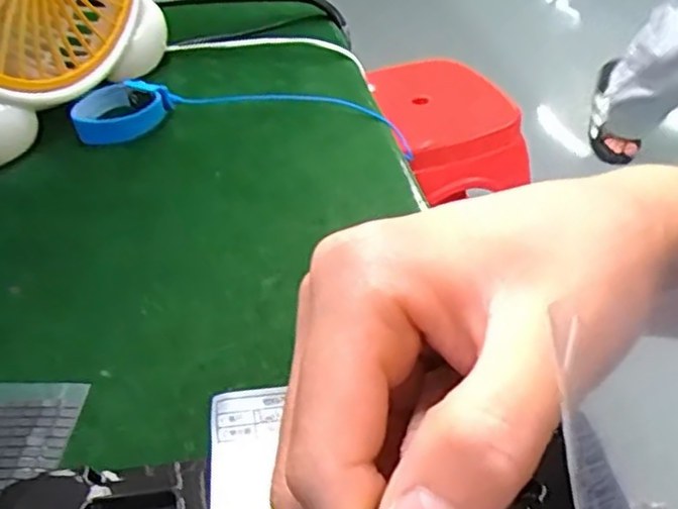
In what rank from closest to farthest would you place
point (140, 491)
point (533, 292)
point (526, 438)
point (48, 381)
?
point (526, 438)
point (533, 292)
point (140, 491)
point (48, 381)

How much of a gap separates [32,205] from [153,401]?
0.179 metres

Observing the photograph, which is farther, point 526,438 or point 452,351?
point 452,351

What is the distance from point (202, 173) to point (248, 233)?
0.261ft

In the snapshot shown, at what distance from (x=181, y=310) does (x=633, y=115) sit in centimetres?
152.8

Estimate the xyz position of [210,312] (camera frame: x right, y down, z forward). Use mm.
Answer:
(-64, 29, 358)

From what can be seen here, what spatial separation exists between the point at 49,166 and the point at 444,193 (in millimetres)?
710

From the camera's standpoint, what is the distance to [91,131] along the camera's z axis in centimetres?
48.4

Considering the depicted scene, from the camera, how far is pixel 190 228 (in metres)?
0.407

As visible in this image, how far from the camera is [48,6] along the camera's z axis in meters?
0.487

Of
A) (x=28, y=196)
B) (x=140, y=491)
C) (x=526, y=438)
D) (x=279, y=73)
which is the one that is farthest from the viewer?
(x=279, y=73)

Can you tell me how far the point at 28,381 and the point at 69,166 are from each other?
0.189 meters

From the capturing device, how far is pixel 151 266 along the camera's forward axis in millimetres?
385

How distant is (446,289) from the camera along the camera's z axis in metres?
0.151

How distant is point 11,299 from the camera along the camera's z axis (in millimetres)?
371

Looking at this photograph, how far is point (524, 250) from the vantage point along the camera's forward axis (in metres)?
0.156

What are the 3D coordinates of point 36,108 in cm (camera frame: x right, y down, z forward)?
(-20.3, -9.8, 48.2)

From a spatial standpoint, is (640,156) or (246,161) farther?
(640,156)

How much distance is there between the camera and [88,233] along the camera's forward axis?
0.411m

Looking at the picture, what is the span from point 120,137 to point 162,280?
16.0 cm

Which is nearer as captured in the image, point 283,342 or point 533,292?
point 533,292

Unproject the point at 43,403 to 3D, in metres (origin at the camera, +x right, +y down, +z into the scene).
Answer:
(-0.131, 0.066, 0.318)

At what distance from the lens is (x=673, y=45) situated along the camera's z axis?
4.759 ft
